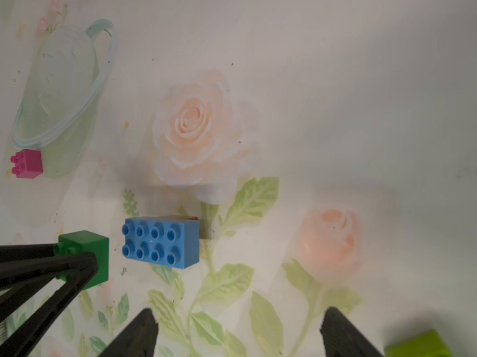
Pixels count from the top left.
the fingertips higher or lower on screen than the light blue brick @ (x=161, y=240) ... lower
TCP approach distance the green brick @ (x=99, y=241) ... 7.0 centimeters
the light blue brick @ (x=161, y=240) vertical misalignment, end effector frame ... down by 2.3 centimeters
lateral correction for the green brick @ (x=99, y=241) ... left
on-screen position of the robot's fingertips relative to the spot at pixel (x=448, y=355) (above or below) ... above
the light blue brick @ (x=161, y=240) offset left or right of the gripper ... left by 6.1 centimeters
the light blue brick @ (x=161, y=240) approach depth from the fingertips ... 7.6 centimeters
